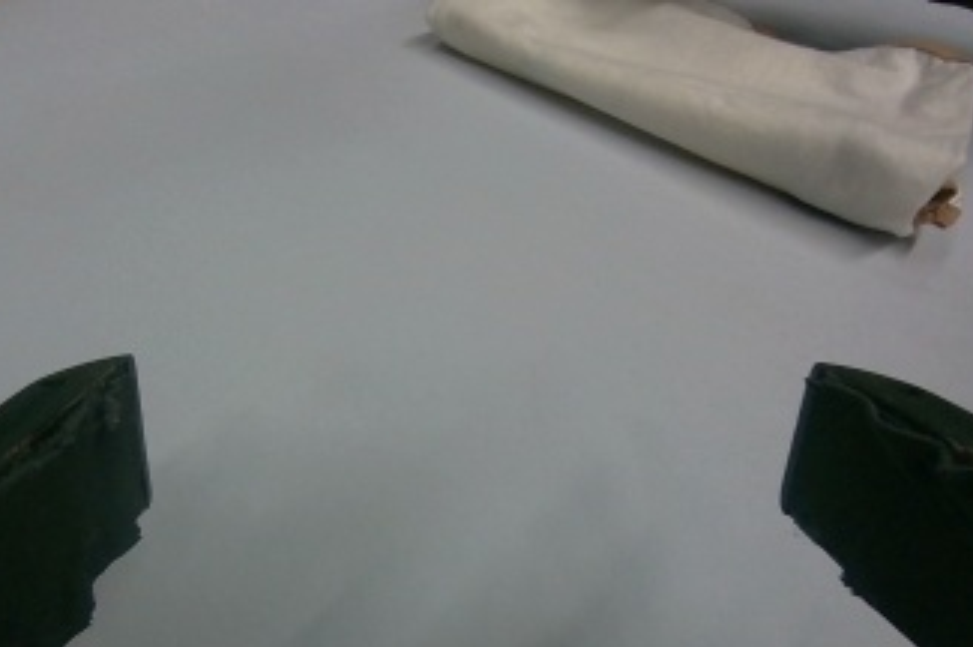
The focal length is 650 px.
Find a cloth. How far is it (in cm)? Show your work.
Location: (729, 103)
Edges: (438, 37), (966, 156)
Size in the image = sqrt((966 - 438)^2 + (156 - 37)^2) = 541 px
Actual size ≈ 21.1 cm
Depth = focal length * actual size / size in the image = 650 * 21.1 / 541 = 25.4 cm
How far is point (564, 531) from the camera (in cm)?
14.5
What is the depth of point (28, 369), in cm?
16.0
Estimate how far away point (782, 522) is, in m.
0.15
